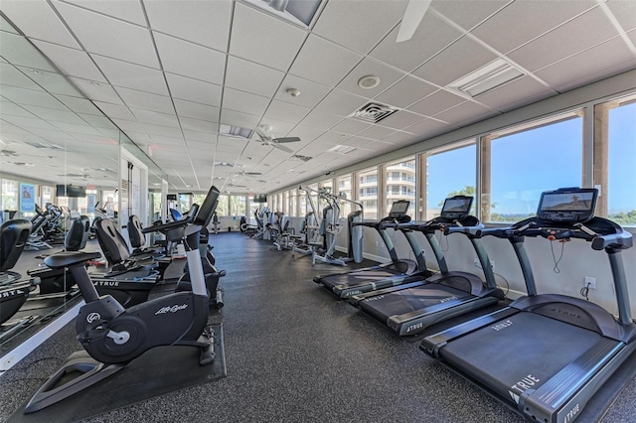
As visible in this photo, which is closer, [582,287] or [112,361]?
[112,361]

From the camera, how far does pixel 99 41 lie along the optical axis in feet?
6.98

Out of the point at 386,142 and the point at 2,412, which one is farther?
the point at 386,142

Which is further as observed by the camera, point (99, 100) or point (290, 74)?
point (99, 100)

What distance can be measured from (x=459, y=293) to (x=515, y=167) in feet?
7.02

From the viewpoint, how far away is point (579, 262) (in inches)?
111

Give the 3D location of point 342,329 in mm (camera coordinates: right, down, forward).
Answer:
(256, 1238, 2459)

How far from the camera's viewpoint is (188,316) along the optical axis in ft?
5.86

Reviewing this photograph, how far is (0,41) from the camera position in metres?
2.18

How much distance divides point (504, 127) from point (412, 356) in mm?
3645

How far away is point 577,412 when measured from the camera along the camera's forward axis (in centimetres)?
134

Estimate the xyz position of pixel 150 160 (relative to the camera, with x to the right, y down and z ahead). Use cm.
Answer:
(-485, -148, 677)

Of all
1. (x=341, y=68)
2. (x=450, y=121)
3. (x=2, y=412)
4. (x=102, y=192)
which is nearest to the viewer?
(x=2, y=412)

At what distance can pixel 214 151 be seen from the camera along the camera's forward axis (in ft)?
19.1

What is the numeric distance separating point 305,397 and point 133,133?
216 inches

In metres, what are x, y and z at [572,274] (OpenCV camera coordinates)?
(3.12, 0.77, 2.86)

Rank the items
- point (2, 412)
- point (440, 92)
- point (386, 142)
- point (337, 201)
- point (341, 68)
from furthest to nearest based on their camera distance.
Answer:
point (337, 201)
point (386, 142)
point (440, 92)
point (341, 68)
point (2, 412)

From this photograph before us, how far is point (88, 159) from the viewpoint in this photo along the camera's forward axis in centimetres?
649

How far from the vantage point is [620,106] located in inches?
105

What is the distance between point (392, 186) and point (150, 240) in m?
7.10

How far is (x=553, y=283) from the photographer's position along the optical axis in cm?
302

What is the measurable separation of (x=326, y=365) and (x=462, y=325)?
1.37 meters

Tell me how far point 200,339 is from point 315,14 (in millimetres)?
2764
